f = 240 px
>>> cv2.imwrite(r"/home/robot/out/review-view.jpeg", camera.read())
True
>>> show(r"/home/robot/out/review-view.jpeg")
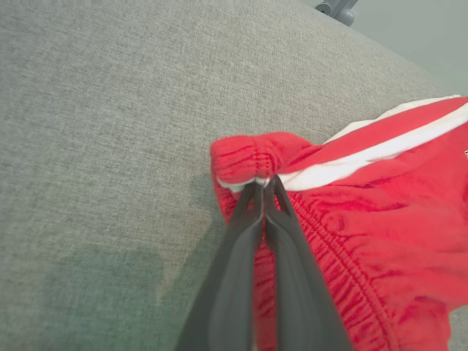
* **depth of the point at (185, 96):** 5.3 in.
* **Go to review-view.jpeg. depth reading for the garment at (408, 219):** 5.5 in.
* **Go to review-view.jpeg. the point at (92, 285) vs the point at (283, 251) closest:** The point at (283, 251).
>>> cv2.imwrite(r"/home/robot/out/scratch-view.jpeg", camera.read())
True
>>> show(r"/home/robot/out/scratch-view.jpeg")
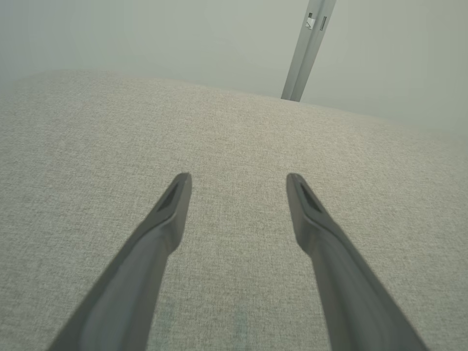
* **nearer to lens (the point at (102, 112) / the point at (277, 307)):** The point at (277, 307).
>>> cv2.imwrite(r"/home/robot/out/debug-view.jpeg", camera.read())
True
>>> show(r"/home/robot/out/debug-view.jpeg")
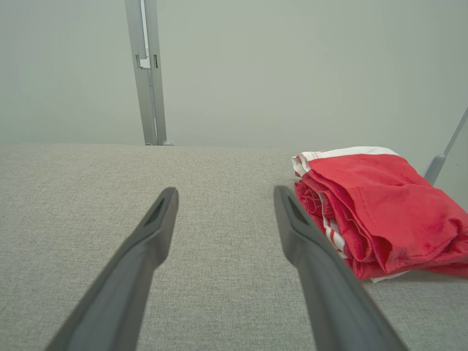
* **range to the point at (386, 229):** 8.9 in.
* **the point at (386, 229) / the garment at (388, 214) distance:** 0.8 in.
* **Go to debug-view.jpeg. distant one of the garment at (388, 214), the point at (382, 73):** The point at (382, 73).
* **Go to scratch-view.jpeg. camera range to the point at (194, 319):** 6.0 in.
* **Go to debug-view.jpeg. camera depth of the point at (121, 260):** 2.7 in.
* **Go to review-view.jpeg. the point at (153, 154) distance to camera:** 4.7 in.
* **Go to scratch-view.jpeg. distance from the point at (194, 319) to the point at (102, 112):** 10.6 in.
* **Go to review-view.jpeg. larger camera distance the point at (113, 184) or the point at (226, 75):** The point at (226, 75).
